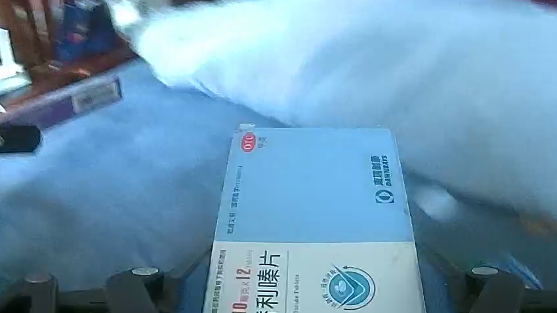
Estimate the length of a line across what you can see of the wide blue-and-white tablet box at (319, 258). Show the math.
Real span ~ 4.9 cm
Opposite edges: (211, 259), (417, 258)
Apparent span = sqrt((417 - 211)**2 + (259 - 258)**2) = 206 px
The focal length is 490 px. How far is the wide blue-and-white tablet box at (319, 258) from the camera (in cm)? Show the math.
Depth = focal length * real span / apparent span = 490 * 4.9 / 206 = 11.7 cm
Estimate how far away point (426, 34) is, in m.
0.666
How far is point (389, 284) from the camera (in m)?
0.108
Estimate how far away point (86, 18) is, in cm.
192.6
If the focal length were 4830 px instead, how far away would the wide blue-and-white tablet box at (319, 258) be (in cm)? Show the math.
Depth = focal length * real span / apparent span = 4830 * 4.9 / 206 = 114.9 cm
